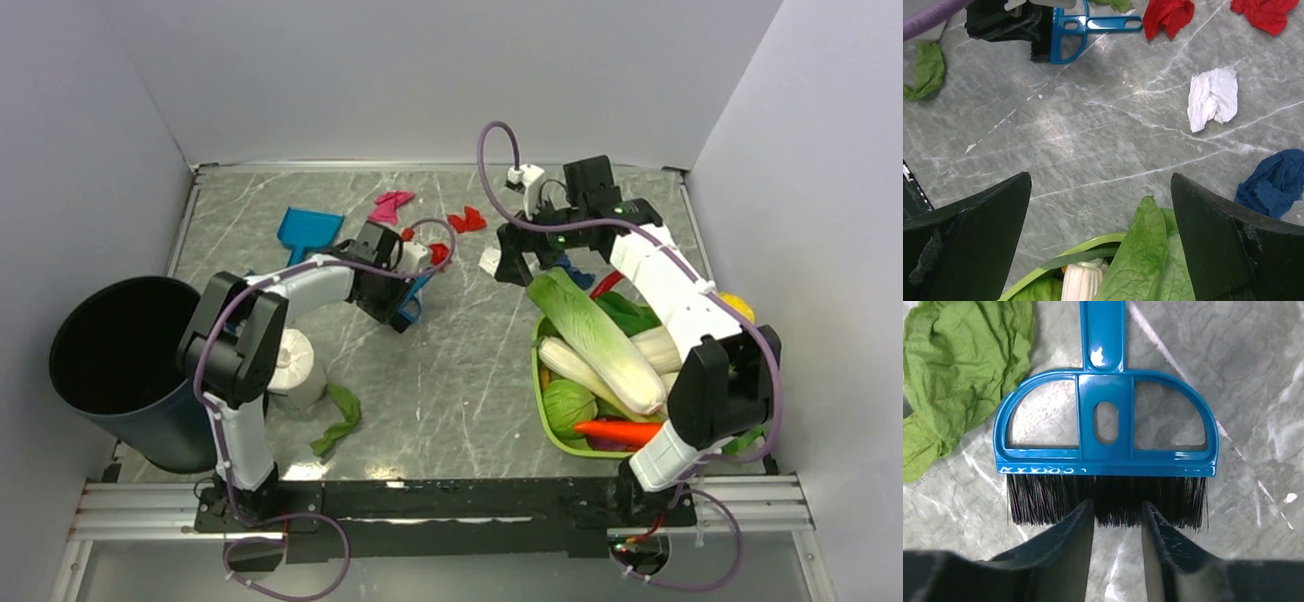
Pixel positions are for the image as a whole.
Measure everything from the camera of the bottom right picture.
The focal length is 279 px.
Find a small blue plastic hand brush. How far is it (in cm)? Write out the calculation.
Pixel: (1107, 421)
Edge pixels: (998, 410), (1212, 416)
Size in the image = √((1212 - 998)² + (416 - 410)²) = 214 px
Real size ≈ 10.0 cm
Depth = focal length · real size / size in the image = 279 · 10.0 / 214 = 13.0 cm
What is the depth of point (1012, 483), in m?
0.146
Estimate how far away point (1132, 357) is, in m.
0.122
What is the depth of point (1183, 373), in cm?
12.4
